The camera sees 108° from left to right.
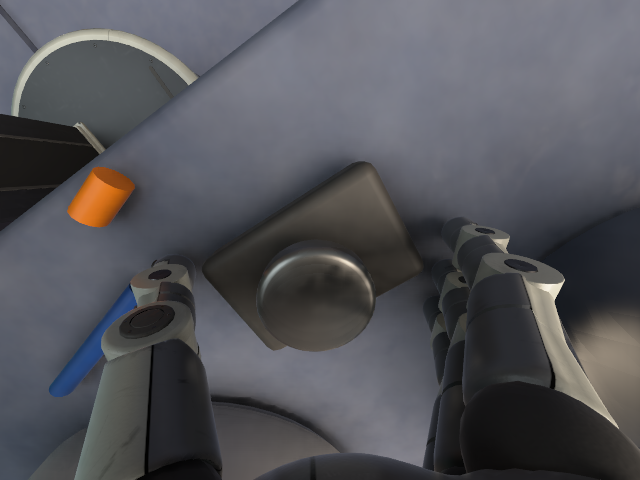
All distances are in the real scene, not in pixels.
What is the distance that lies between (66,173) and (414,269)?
741mm

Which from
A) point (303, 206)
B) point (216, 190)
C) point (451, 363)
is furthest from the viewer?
point (216, 190)

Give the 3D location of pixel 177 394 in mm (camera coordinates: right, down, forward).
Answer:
(-41, 44, 66)

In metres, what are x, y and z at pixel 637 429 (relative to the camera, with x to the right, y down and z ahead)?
(0.143, 0.085, 0.104)

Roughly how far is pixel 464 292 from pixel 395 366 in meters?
0.119

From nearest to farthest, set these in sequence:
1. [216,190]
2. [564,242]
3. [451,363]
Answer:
1. [451,363]
2. [216,190]
3. [564,242]

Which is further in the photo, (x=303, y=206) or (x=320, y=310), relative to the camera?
(x=303, y=206)

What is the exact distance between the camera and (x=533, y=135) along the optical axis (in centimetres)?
14.7

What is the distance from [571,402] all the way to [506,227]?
0.162m

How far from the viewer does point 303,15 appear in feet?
0.405

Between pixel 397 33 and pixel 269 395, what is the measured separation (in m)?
0.281

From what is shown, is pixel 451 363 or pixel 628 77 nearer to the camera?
pixel 451 363

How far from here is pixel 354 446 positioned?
0.236 metres

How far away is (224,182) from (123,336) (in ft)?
0.319

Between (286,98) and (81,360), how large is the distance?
9.12 inches

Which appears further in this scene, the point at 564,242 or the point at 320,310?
the point at 564,242

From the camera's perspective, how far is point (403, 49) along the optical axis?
12.9 centimetres

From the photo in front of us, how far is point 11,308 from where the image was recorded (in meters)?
0.170

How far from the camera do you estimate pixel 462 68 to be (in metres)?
0.134

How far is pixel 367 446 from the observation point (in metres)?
0.236

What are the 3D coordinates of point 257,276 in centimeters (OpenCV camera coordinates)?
(-3.7, 2.2, 13.7)

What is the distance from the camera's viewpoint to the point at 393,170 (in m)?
0.150

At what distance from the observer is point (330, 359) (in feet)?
0.650
